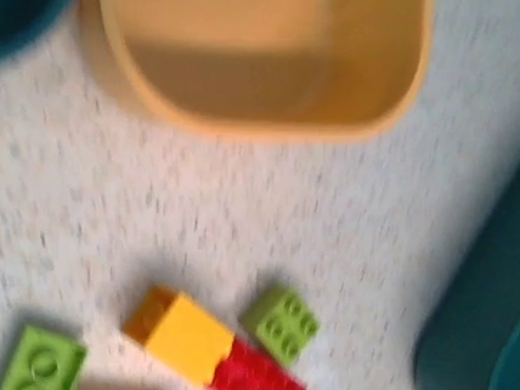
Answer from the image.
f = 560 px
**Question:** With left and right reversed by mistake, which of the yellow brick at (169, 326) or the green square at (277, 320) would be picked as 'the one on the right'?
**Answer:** The yellow brick

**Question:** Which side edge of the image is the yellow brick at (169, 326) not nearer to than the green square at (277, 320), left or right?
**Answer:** Right

